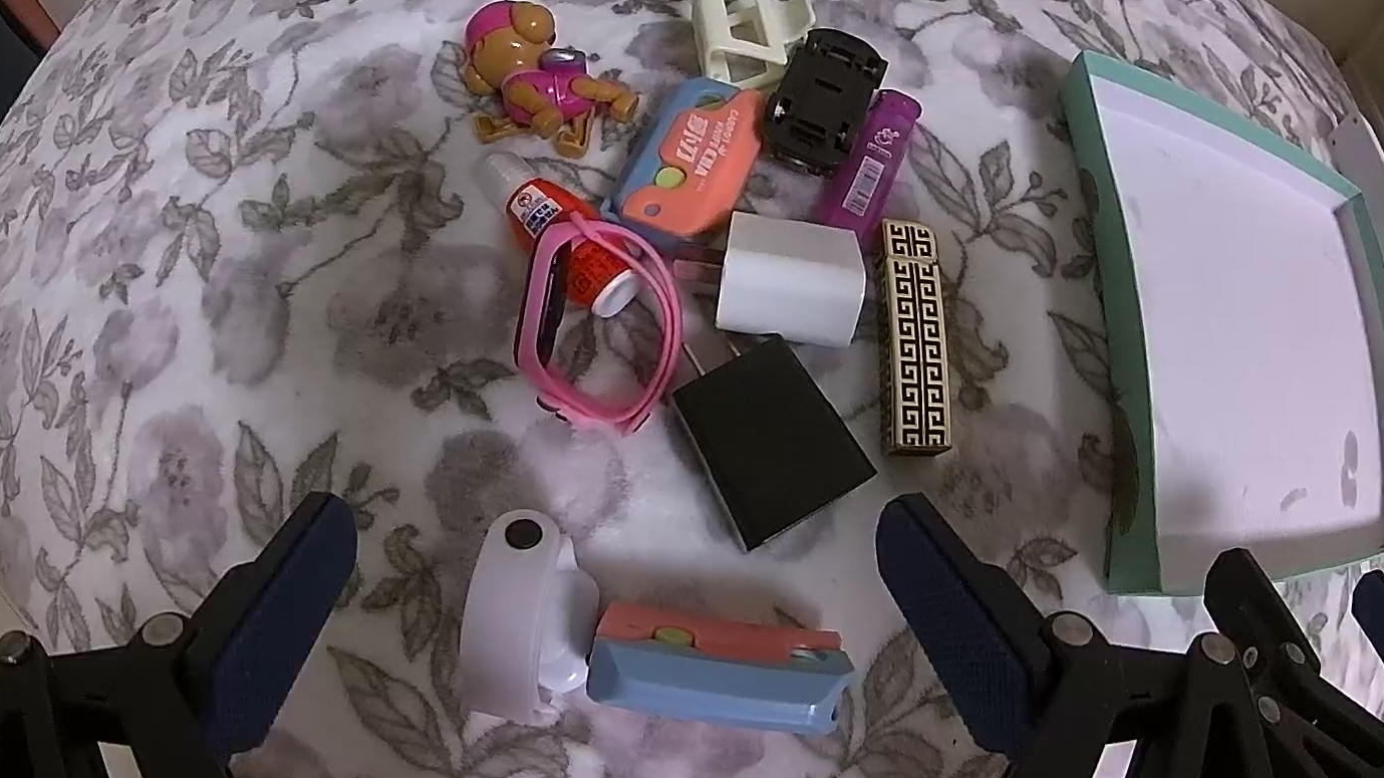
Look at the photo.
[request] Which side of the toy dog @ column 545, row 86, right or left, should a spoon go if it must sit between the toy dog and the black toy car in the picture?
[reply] right
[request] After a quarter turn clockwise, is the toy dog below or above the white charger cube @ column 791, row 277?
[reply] above
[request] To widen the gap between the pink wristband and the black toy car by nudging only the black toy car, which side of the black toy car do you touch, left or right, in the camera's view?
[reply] left
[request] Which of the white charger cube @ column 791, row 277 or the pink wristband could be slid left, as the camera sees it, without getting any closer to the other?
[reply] the pink wristband
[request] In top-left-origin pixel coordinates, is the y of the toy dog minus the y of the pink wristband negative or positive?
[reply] negative
